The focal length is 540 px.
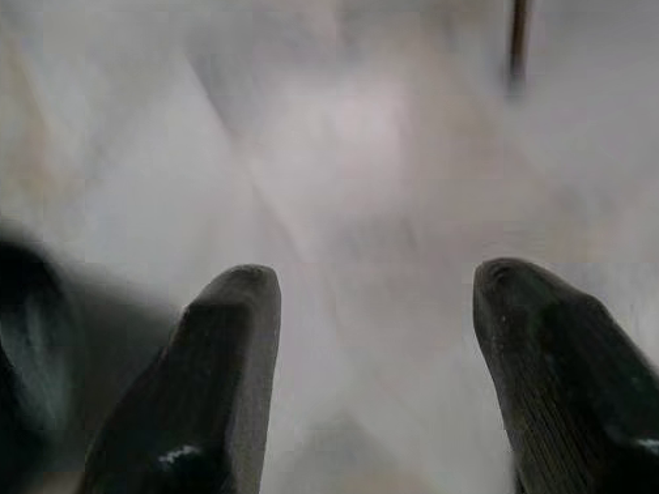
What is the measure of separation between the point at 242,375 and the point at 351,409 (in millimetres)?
625

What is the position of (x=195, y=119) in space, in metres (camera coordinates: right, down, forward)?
(-0.203, -0.194, 0.805)

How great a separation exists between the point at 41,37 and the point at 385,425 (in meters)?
0.82

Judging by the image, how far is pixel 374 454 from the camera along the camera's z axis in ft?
2.12

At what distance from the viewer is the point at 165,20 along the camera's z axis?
840 mm

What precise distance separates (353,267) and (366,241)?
0.131 feet

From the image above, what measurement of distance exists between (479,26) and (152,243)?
0.58 m

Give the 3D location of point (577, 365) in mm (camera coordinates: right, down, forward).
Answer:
(29, 14, 62)

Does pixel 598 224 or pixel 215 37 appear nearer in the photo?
pixel 598 224

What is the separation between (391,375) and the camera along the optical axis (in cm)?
65.1

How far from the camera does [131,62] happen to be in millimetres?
840

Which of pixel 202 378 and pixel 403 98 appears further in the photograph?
pixel 403 98

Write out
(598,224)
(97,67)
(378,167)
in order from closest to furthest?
1. (598,224)
2. (378,167)
3. (97,67)

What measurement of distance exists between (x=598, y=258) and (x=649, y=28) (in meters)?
0.41

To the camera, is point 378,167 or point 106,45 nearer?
point 378,167

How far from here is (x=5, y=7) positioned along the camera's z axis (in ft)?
2.98

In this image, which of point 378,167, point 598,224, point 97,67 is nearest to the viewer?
point 598,224

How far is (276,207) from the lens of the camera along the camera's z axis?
0.76 meters

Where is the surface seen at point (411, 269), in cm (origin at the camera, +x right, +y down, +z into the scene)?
(10.5, 2.8, 67.9)

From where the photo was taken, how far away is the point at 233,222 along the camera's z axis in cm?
76.5

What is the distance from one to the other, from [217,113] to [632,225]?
58.6 cm

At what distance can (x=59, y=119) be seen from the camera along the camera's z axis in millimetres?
850

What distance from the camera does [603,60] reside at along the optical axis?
75.6 cm
